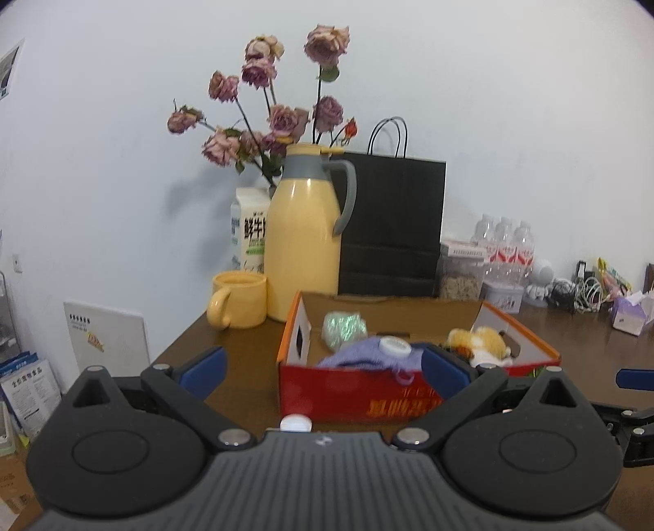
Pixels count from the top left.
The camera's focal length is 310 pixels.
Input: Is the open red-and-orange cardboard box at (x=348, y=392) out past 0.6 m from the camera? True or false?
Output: false
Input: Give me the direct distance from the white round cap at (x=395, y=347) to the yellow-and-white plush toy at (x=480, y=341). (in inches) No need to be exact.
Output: As the crow flies, the white round cap at (x=395, y=347) to the yellow-and-white plush toy at (x=480, y=341) is 5 in.
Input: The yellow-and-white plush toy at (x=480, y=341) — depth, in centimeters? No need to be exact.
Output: From the lens, the yellow-and-white plush toy at (x=480, y=341) is about 36 cm away.
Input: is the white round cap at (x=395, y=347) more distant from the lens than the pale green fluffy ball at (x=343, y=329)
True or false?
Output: false
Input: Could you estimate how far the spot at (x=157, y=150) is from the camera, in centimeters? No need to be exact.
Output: The spot at (x=157, y=150) sits 73 cm from the camera.
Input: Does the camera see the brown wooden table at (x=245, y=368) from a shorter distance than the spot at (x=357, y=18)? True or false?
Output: true
